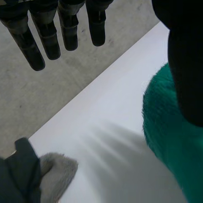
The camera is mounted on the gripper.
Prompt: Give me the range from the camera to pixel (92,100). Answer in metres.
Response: Close to 0.493 metres.

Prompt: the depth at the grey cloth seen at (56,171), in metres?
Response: 0.269 metres, roughly.

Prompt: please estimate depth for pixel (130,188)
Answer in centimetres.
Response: Somewhere near 19.9 centimetres.

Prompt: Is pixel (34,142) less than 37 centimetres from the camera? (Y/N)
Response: N

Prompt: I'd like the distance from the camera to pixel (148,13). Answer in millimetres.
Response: Looks like 739 millimetres.

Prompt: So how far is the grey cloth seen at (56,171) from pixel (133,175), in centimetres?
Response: roughly 12.9 centimetres

